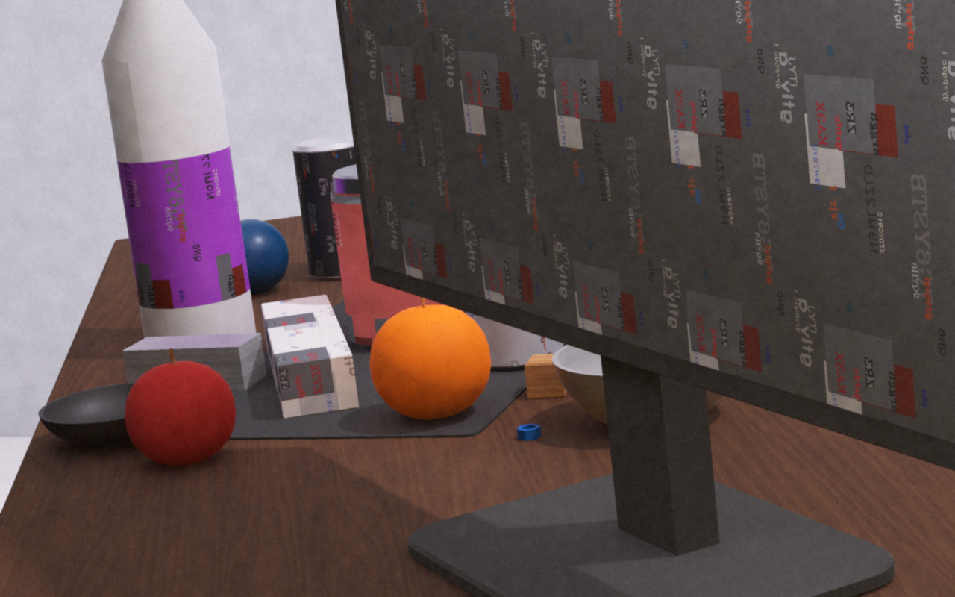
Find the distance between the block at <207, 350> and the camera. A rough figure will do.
Approximately 1.4 meters
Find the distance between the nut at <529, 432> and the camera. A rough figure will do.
Approximately 1.2 meters
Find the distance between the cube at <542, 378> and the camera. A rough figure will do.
Approximately 1.3 meters
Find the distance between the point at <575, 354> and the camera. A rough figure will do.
Approximately 1.2 meters
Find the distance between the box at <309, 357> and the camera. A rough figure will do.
Approximately 1.3 meters
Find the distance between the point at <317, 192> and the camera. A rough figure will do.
Approximately 1.7 meters
